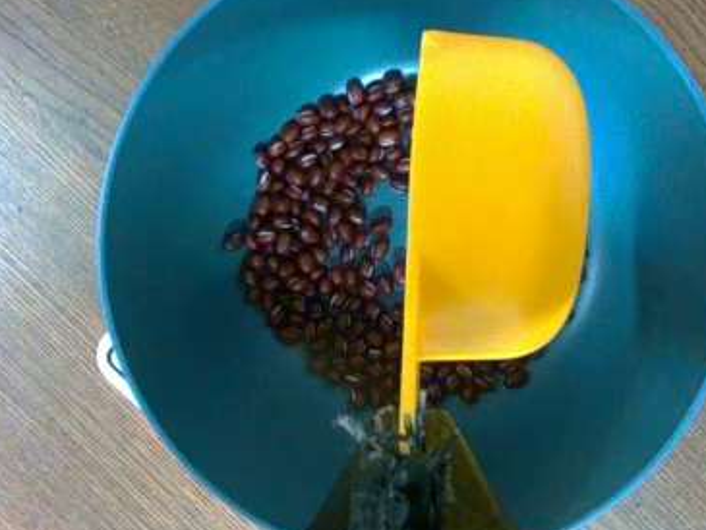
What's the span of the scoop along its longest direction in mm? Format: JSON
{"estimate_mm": 58}
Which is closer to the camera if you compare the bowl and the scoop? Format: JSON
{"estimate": "scoop"}
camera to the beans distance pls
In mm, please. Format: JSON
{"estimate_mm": 222}
